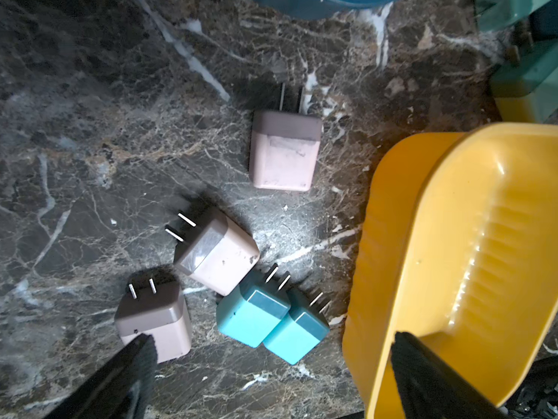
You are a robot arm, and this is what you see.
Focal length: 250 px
In terms of depth, which comes first from the camera: the spot at pixel x=44, y=191 or the spot at pixel x=376, y=134?
[a] the spot at pixel x=376, y=134
[b] the spot at pixel x=44, y=191
b
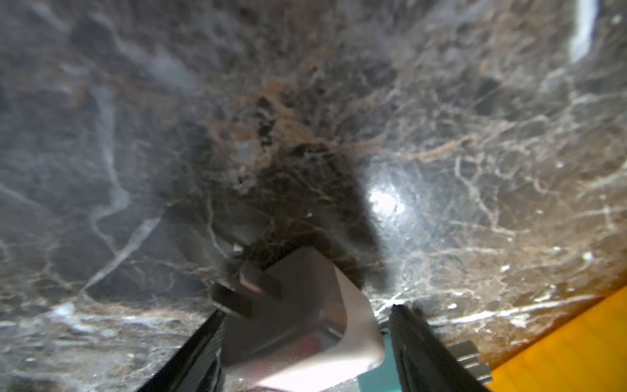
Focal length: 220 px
In terms of depth, which comes first from the camera: the spot at pixel x=145, y=356 or the spot at pixel x=453, y=371?
[a] the spot at pixel x=453, y=371
[b] the spot at pixel x=145, y=356
a
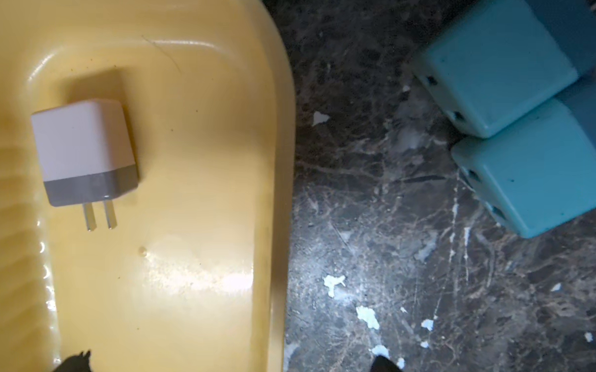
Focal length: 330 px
In terms of depth, which comes first from the camera: the spot at pixel x=574, y=272 or the spot at pixel x=214, y=68?
[a] the spot at pixel x=214, y=68
[b] the spot at pixel x=574, y=272
a
